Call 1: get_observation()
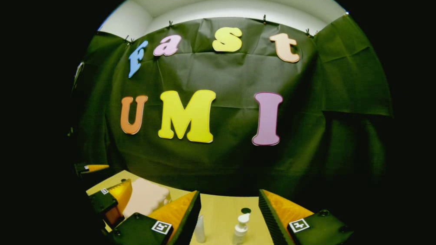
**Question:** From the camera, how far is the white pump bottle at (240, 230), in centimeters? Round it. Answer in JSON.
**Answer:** {"answer_cm": 32}

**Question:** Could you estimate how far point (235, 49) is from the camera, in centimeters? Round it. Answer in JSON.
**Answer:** {"answer_cm": 80}

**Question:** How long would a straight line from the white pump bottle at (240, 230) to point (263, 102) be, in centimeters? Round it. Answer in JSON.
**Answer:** {"answer_cm": 69}

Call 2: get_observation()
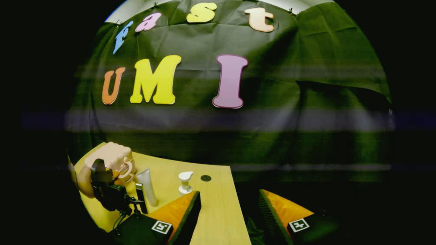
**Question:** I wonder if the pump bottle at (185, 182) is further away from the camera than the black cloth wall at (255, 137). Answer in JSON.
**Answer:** {"answer": false}

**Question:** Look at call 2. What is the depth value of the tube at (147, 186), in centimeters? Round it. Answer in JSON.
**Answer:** {"answer_cm": 38}

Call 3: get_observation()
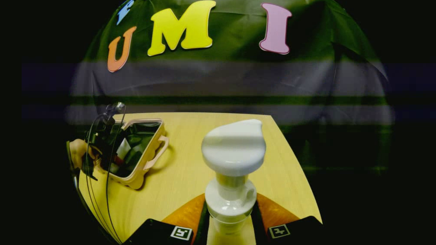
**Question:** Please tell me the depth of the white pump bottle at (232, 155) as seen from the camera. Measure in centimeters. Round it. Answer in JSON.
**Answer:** {"answer_cm": 7}

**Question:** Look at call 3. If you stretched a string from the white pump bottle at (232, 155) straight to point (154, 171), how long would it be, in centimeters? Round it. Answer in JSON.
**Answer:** {"answer_cm": 42}

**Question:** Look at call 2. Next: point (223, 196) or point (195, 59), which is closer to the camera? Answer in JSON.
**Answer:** {"answer": "point (223, 196)"}

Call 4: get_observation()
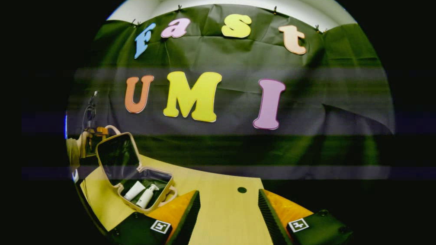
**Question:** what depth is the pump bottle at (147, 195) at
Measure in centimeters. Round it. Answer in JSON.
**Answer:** {"answer_cm": 48}

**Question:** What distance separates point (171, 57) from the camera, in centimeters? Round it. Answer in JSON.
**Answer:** {"answer_cm": 85}

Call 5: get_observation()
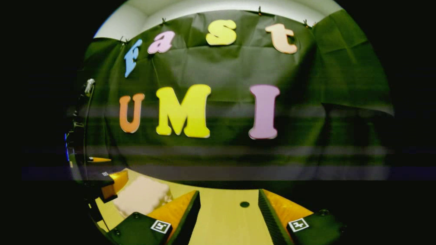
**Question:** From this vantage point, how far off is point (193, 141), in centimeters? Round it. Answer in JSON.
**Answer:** {"answer_cm": 80}

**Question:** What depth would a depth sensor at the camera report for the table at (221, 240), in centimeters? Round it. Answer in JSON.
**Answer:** {"answer_cm": 37}

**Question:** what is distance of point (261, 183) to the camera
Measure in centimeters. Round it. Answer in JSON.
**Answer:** {"answer_cm": 77}

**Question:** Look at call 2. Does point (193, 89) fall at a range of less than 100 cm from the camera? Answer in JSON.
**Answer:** {"answer": true}

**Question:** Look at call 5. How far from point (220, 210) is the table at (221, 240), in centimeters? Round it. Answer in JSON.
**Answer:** {"answer_cm": 22}

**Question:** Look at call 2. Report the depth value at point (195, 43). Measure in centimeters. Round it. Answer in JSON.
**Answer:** {"answer_cm": 72}

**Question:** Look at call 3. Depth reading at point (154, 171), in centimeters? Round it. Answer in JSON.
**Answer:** {"answer_cm": 40}

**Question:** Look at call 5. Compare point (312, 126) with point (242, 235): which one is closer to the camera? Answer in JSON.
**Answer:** {"answer": "point (242, 235)"}

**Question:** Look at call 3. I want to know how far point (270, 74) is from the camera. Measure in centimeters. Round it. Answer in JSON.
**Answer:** {"answer_cm": 67}

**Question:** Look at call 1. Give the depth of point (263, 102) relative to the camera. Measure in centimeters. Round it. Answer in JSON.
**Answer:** {"answer_cm": 75}

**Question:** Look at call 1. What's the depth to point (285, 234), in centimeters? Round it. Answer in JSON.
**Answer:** {"answer_cm": 5}

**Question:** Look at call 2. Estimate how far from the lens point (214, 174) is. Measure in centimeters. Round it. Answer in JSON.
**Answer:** {"answer_cm": 73}

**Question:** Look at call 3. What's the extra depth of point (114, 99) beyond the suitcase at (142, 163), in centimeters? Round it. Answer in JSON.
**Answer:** {"answer_cm": 37}

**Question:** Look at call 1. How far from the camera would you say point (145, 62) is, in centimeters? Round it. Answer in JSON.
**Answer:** {"answer_cm": 92}

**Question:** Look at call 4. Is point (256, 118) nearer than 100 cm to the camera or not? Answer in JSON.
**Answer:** {"answer": true}

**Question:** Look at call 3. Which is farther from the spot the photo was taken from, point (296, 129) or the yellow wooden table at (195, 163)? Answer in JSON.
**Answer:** {"answer": "point (296, 129)"}

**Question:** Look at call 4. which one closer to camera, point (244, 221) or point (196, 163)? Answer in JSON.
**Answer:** {"answer": "point (244, 221)"}

